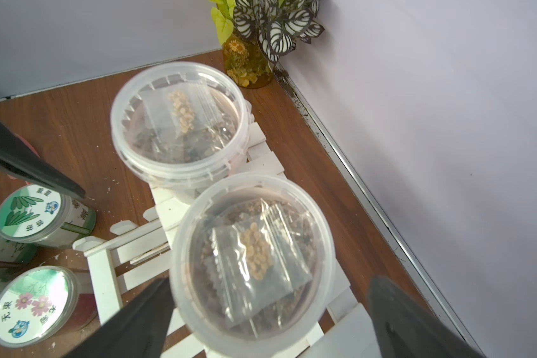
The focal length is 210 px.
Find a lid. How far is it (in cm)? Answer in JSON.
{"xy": [35, 304], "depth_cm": 26.6}
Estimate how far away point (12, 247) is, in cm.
32.9
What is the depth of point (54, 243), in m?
0.34
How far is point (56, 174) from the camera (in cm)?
15.8
